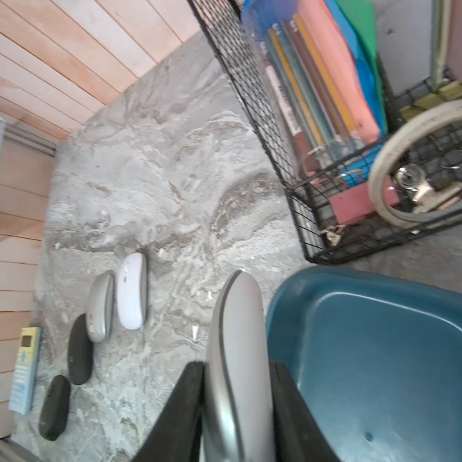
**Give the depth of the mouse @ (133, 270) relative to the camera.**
40.4 cm, roughly.

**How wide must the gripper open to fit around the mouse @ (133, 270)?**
That'd be about 5.0 cm.

